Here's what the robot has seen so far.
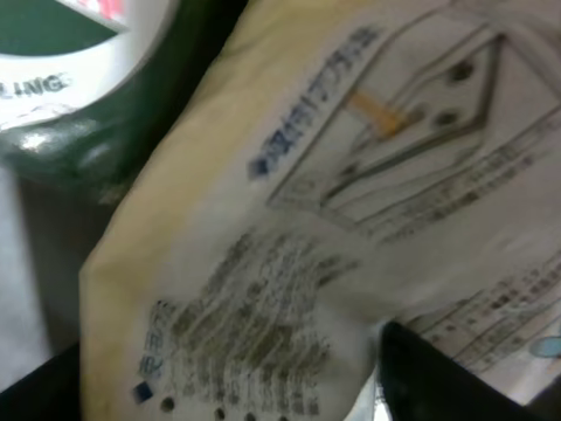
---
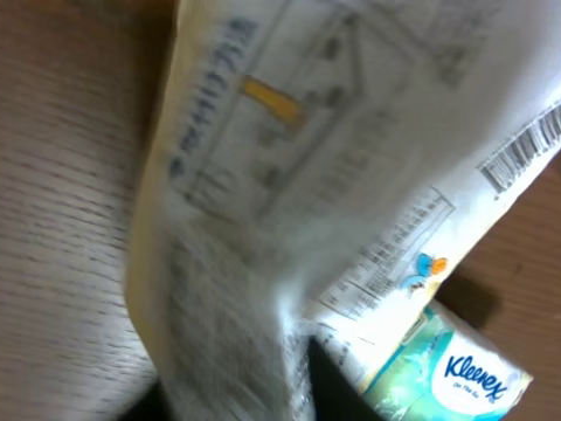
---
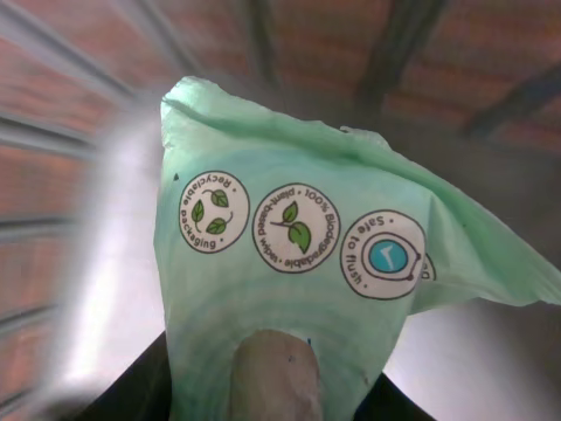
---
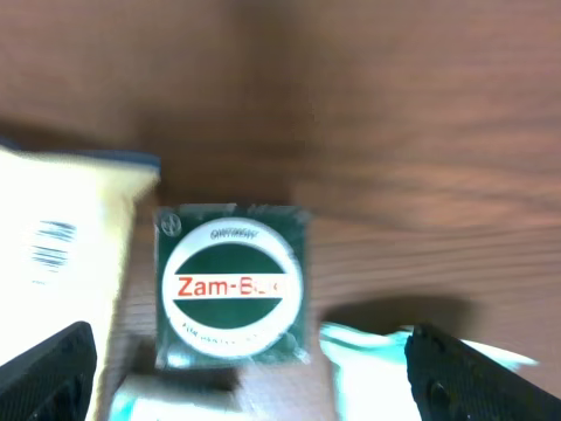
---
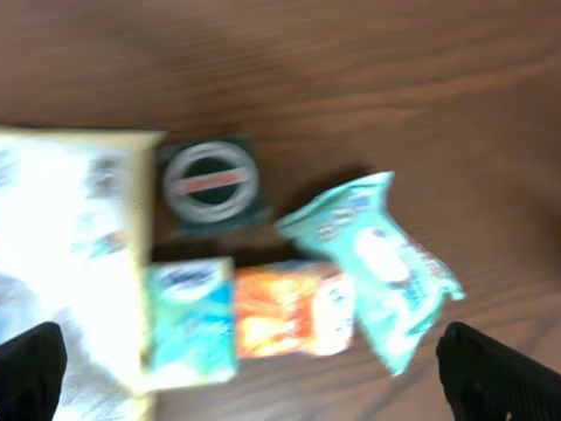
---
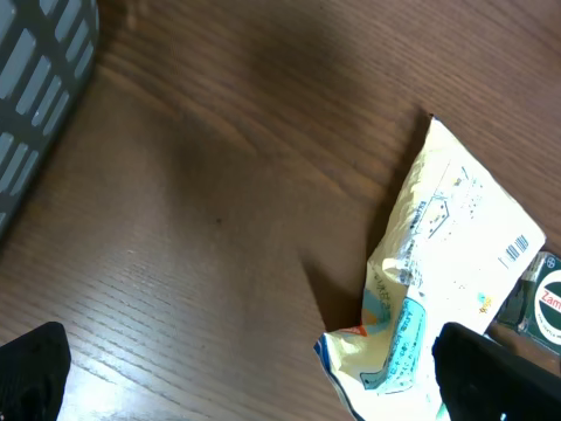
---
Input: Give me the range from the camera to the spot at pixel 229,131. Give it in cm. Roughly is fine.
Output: 27 centimeters
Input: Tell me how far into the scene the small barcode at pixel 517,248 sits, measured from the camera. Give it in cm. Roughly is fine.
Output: 28 centimeters
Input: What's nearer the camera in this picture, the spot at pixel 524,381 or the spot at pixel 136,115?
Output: the spot at pixel 524,381
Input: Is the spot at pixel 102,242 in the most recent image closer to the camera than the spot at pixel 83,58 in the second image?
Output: no
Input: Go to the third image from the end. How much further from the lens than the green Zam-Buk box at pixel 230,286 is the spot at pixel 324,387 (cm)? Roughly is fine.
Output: 3 centimeters
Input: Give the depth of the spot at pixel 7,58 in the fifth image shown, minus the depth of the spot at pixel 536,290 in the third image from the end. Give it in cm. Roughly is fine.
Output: 8 centimeters
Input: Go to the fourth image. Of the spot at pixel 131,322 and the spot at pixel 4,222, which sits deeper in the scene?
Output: the spot at pixel 131,322
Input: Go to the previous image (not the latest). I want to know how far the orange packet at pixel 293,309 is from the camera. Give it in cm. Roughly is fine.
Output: 23 centimeters
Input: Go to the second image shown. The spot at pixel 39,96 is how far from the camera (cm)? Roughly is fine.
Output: 10 centimeters
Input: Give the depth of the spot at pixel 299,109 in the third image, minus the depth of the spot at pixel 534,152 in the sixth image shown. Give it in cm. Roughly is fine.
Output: -20 centimeters
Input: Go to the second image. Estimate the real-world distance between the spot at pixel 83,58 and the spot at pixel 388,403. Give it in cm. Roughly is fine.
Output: 14 centimeters
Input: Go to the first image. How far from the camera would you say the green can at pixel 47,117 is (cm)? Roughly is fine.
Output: 6 centimeters
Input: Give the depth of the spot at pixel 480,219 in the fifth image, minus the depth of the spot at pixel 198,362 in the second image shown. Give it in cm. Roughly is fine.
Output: 23 centimeters
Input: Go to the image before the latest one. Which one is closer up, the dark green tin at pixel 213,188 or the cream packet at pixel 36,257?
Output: the cream packet
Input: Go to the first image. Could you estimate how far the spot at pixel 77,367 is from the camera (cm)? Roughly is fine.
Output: 7 centimeters
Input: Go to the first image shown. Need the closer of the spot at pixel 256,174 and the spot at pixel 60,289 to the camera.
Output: the spot at pixel 256,174
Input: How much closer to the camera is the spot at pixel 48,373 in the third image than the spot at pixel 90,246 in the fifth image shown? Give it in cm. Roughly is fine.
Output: 7 centimeters
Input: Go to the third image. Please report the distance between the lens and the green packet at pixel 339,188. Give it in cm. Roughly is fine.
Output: 7 centimeters
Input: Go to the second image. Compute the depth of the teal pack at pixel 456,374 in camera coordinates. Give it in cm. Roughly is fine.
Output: 13 centimeters
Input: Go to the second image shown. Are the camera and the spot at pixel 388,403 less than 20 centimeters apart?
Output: yes
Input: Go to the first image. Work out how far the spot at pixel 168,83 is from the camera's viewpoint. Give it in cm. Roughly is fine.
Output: 6 centimeters
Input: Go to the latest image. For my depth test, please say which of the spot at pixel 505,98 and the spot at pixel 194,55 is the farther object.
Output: the spot at pixel 505,98
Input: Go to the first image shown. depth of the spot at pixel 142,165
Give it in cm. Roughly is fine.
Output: 7 centimeters
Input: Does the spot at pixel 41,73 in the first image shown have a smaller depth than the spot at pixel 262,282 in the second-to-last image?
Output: yes
